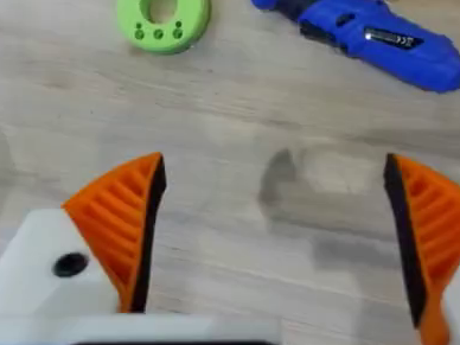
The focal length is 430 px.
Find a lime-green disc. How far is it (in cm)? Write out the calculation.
Position in the image: (167, 37)
Opposite edges: (116, 7), (209, 7)
Size in pixels = 209 - 116 = 93 px
Actual size: about 9.1 cm
Distance = focal length * actual size / size in pixels = 430 * 9.1 / 93 = 42.1 cm
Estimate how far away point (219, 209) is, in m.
0.43
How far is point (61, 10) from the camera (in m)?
0.45
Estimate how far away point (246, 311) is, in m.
0.43
